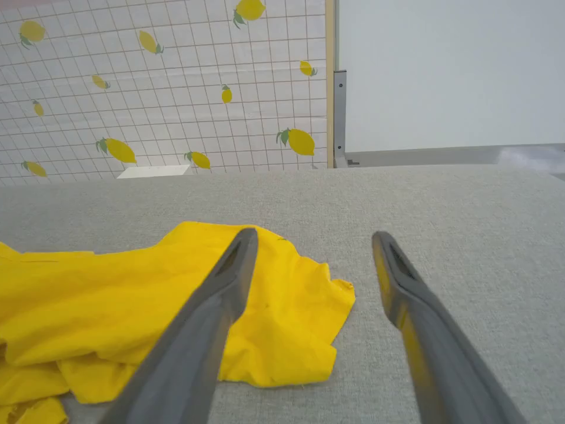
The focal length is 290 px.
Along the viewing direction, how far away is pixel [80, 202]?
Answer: 383 mm
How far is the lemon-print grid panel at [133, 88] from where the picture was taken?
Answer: 831 mm
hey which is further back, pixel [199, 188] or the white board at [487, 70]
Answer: the white board at [487, 70]
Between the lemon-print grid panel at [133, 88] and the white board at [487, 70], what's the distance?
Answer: 1089 mm
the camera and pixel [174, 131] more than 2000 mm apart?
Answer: nope
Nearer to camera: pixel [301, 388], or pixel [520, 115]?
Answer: pixel [301, 388]
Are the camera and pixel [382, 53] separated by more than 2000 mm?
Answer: nope
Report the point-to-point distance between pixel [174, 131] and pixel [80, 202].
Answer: 572 mm
